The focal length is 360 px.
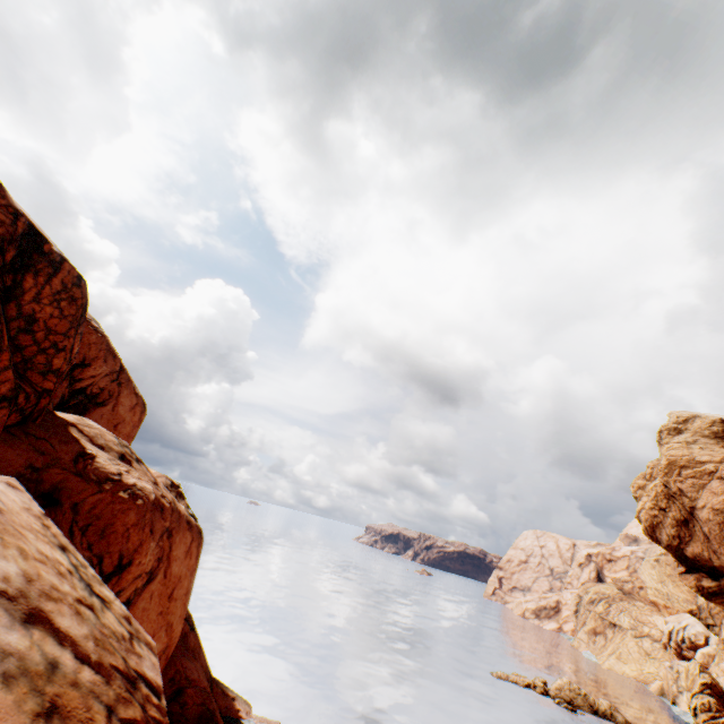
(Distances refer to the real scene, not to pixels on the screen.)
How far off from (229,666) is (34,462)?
36931 millimetres

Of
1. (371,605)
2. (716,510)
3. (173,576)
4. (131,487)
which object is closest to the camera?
(131,487)

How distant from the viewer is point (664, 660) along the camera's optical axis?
7256 centimetres

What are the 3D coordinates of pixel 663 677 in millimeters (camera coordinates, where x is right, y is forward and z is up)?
(54757, 65750, -57223)

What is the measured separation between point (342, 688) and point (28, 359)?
43966 millimetres

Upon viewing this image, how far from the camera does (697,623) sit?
69.6 meters

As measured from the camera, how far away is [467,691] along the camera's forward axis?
149ft

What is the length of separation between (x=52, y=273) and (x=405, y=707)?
48.6 meters

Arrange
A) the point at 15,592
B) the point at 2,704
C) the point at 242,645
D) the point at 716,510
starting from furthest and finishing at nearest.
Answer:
the point at 242,645 > the point at 716,510 > the point at 15,592 > the point at 2,704

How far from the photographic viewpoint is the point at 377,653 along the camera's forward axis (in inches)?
1986

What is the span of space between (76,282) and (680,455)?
64096 mm

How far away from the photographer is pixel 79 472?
12.9 m

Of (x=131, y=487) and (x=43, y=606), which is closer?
(x=43, y=606)

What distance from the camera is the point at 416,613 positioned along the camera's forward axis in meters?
79.7

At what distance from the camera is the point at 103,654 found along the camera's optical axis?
396 centimetres

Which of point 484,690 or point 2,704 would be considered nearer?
point 2,704

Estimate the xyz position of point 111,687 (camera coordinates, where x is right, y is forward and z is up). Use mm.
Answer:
(-2520, 3641, -3271)

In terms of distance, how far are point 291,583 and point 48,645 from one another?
288ft

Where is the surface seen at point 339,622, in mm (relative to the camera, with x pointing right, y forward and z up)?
(-3631, 59594, -42926)

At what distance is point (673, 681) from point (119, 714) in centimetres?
9689

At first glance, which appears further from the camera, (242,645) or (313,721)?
(242,645)

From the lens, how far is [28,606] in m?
3.68

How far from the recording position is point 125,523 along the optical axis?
43.6ft
